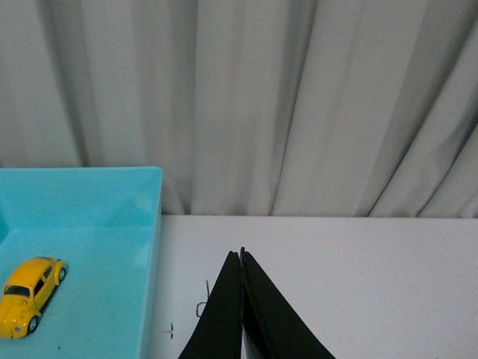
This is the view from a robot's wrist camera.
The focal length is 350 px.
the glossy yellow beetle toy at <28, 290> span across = 4.9 cm
